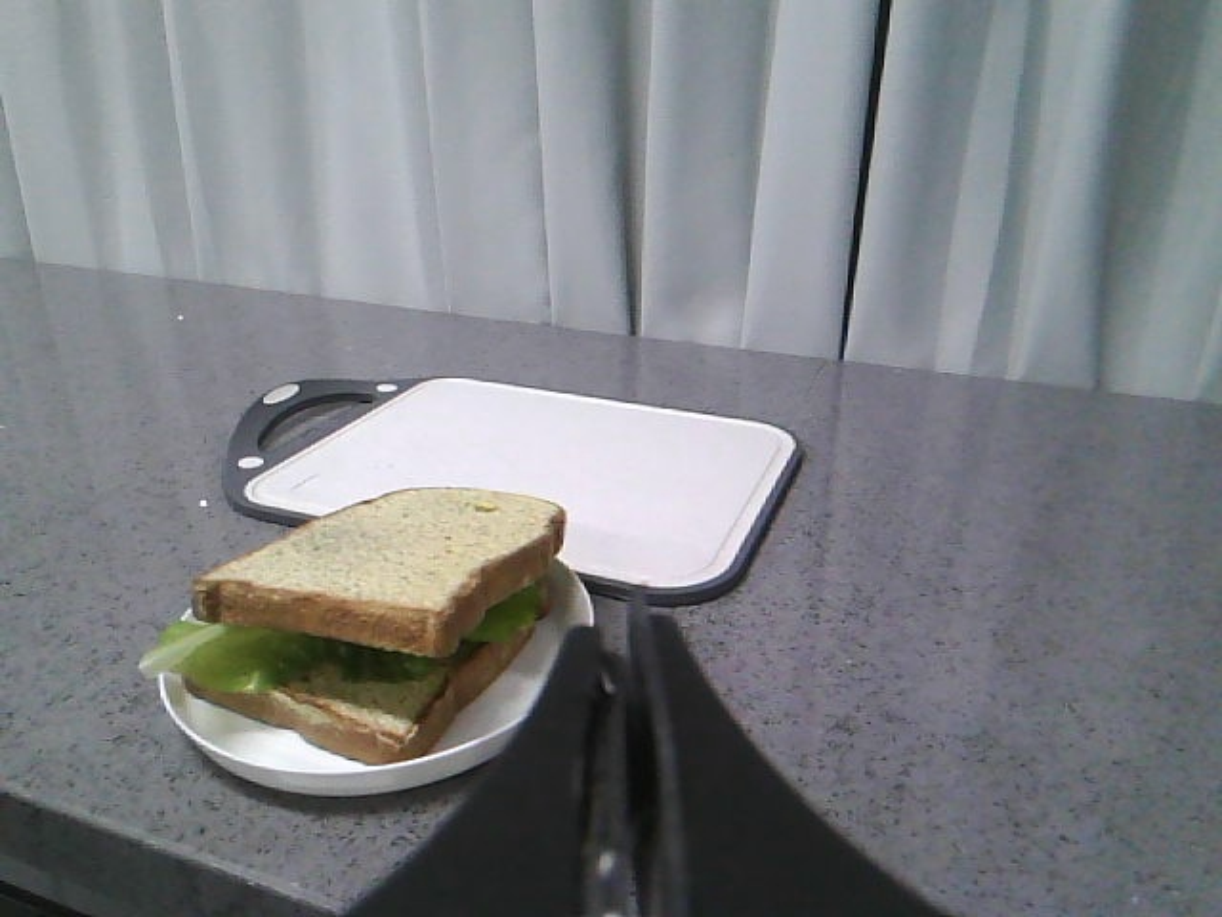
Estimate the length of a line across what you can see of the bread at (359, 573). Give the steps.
Real span ≈ 13.4 cm
Edge pixels: (205, 573), (543, 573)
Span in the image = 543 − 205 = 338 px
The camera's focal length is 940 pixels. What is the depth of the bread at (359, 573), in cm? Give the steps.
Depth = focal length × real span ÷ span in the image = 940 × 13.4 ÷ 338 = 37.3 cm
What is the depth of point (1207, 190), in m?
0.692
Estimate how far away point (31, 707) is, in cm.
39.9
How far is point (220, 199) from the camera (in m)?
1.008
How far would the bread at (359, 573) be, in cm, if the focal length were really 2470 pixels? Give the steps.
Depth = focal length × real span ÷ span in the image = 2470 × 13.4 ÷ 338 = 97.9 cm
